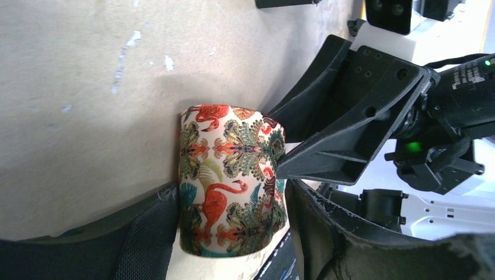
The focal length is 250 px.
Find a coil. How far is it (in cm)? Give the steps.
Location: (232, 178)
Edge pixels: (229, 106), (234, 256)
Size in the image = sqrt((234 - 229)^2 + (256 - 106)^2) = 150 px
Physical size: about 7.7 cm
Depth = focal length * physical size / size in the image = 250 * 7.7 / 150 = 12.8 cm
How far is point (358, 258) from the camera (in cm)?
6.7
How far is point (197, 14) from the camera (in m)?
0.14
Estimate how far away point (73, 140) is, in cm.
9.6
